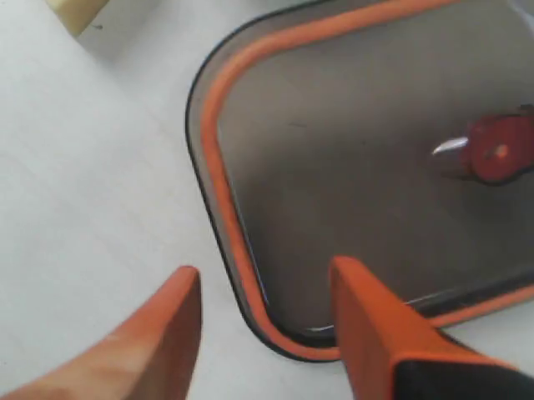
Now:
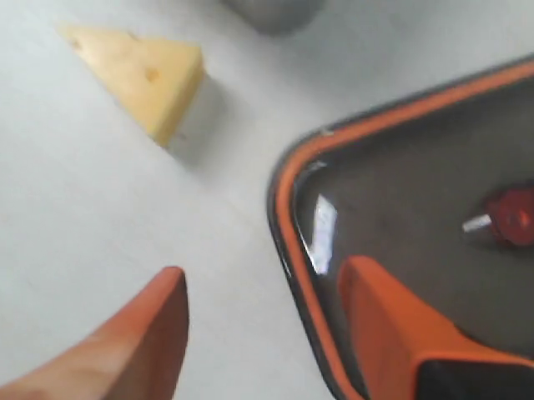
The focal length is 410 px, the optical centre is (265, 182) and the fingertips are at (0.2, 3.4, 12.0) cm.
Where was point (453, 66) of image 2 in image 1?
out of view
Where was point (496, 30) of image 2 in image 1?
out of view
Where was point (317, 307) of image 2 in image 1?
[241, 247]
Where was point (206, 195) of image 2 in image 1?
[121, 98]
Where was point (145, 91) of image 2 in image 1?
out of view
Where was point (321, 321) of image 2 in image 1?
[244, 259]
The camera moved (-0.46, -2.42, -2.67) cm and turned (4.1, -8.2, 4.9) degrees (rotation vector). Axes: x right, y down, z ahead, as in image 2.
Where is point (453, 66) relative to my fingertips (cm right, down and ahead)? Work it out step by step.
In image 1: out of view, so can't triangulate
Depth by eye ≈ 24.0 cm
Right of the camera = (x - centre x) * depth / focal length = (453 - 265) * 24.0 / 410 = 11.0 cm
Down from the camera = (y - centre y) * depth / focal length = (66 - 182) * 24.0 / 410 = -6.8 cm
From the fingertips = (right, down, depth) - fingertips = (11.0, -6.8, 24.0) - (0.2, 3.4, 12.0) = (10.8, -10.2, 12.0) cm
Between the fingers? no
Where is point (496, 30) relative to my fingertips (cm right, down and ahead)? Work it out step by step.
In image 1: out of view, so can't triangulate
Depth by eye ≈ 24.3 cm
Right of the camera ≈ 13.5 cm
Down from the camera ≈ -8.9 cm
From the fingertips = (right, down, depth) - fingertips = (13.5, -8.9, 24.3) - (0.2, 3.4, 12.0) = (13.3, -12.3, 12.3) cm
Between the fingers? no
